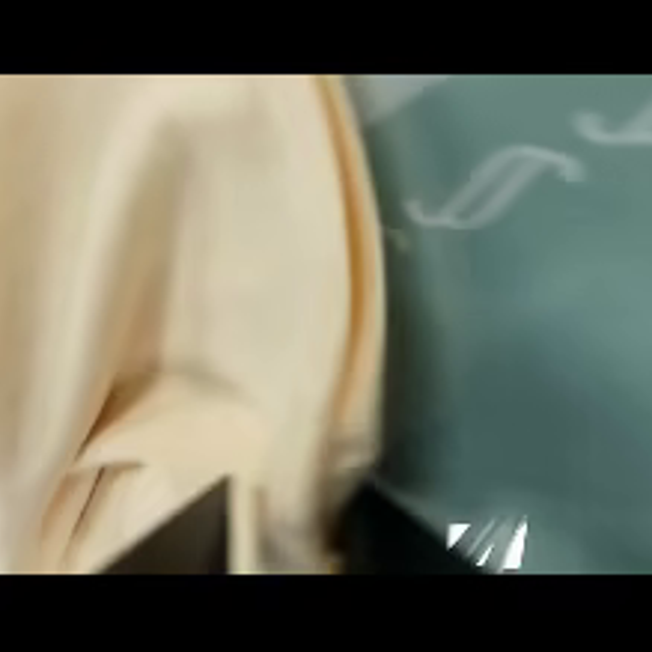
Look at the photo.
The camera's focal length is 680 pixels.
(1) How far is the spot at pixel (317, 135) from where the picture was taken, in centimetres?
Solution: In this image, the depth of the spot at pixel (317, 135) is roughly 12.5 centimetres.
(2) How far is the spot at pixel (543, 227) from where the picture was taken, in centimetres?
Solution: In this image, the depth of the spot at pixel (543, 227) is roughly 12.1 centimetres.
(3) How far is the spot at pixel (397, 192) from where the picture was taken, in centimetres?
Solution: In this image, the depth of the spot at pixel (397, 192) is roughly 12.6 centimetres.
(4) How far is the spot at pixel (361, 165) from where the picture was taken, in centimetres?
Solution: In this image, the depth of the spot at pixel (361, 165) is roughly 12.5 centimetres.
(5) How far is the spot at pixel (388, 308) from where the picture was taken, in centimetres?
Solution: In this image, the depth of the spot at pixel (388, 308) is roughly 13.2 centimetres.
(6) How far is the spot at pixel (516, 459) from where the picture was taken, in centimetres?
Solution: In this image, the depth of the spot at pixel (516, 459) is roughly 13.6 centimetres.
